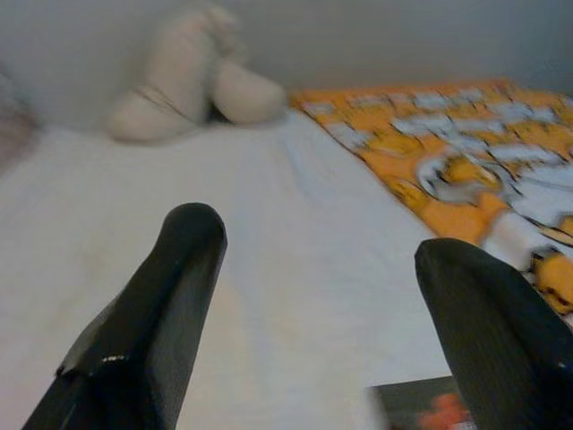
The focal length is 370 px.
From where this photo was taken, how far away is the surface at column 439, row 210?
Approx. 546 millimetres.

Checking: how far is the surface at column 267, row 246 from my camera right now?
Approx. 503 millimetres.

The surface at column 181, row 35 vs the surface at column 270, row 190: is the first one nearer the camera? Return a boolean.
False

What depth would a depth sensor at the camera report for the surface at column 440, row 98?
Approx. 1114 millimetres.

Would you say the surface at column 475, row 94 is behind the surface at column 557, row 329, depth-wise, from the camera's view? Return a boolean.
True

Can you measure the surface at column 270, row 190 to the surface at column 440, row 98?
Approx. 747 millimetres.

